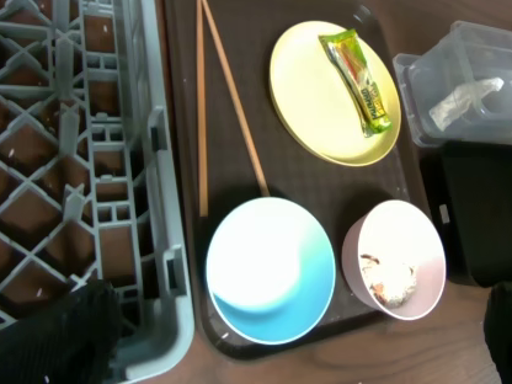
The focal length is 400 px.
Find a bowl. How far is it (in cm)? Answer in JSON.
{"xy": [271, 259], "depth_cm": 37.7}
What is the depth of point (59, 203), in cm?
30.5
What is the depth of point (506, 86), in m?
0.665
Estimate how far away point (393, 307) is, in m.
0.421
